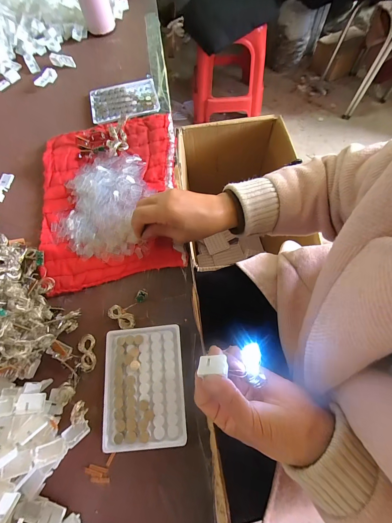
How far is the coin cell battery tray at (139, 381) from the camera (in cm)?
29.1
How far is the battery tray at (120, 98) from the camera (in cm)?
47.5
